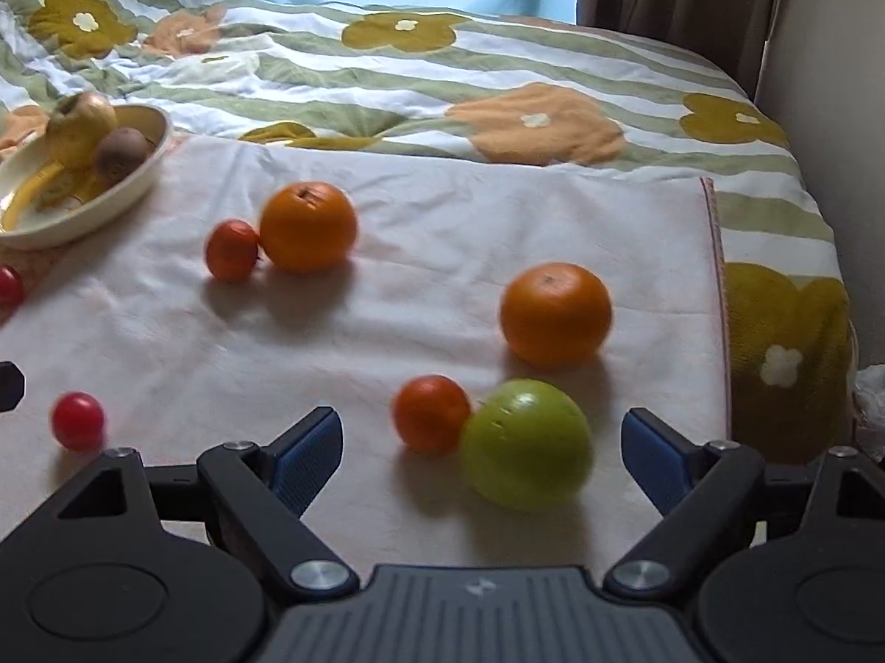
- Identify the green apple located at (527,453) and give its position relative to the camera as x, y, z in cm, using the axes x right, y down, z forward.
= (1.9, 6.4, 20.5)
